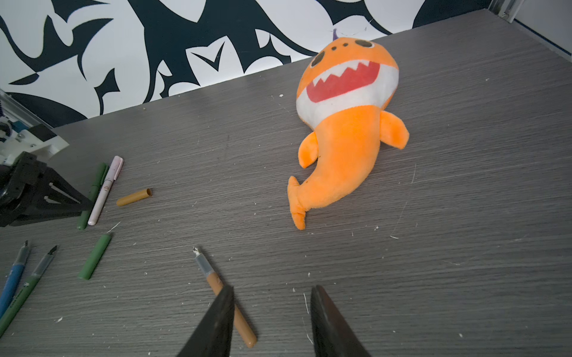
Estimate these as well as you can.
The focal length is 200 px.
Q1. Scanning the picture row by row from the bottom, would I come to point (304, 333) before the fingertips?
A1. yes

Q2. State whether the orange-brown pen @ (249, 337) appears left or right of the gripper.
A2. left

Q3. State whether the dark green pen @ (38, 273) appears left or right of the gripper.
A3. left

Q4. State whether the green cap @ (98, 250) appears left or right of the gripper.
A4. left

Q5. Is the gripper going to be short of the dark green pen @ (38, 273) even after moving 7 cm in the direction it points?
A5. yes

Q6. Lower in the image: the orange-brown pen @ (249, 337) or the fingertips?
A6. the orange-brown pen @ (249, 337)

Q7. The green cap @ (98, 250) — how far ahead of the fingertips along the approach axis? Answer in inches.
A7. 6.2 in

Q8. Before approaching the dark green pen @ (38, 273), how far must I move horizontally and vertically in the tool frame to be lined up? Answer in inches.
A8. left 13.8 in, then down 6.5 in

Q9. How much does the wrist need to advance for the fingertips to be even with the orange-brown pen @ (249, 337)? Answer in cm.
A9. 4.4 cm

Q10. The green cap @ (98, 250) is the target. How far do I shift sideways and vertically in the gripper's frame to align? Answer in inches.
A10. left 9.9 in, then down 5.1 in

